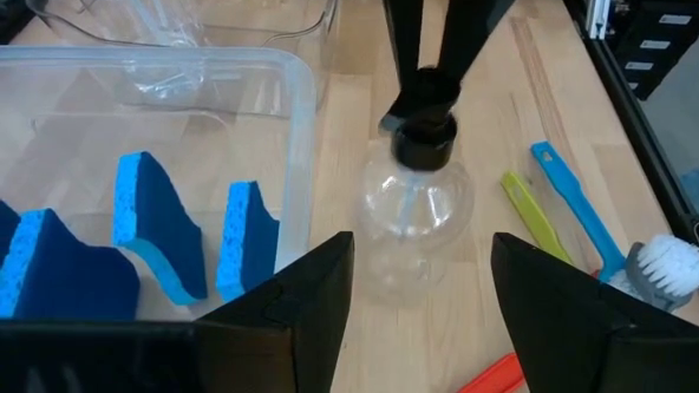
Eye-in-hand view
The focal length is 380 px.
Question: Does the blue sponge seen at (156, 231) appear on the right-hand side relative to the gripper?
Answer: No.

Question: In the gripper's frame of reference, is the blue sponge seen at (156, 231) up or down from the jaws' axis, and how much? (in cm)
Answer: 5.0 down

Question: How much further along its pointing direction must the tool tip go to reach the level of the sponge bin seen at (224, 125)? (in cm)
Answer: 29.2

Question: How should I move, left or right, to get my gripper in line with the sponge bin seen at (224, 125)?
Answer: left

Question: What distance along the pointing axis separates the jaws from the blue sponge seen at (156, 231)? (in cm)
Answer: 11.0

